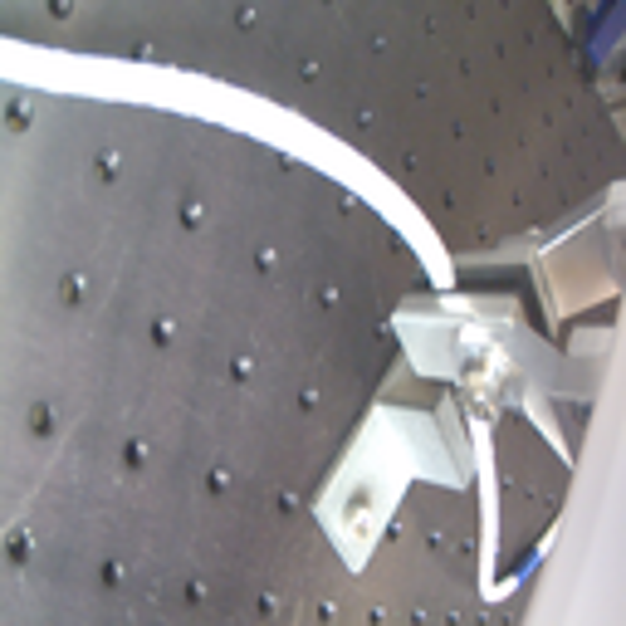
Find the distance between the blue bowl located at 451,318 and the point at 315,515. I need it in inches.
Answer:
can't see any blue bowl
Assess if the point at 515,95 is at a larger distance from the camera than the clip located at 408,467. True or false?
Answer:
true
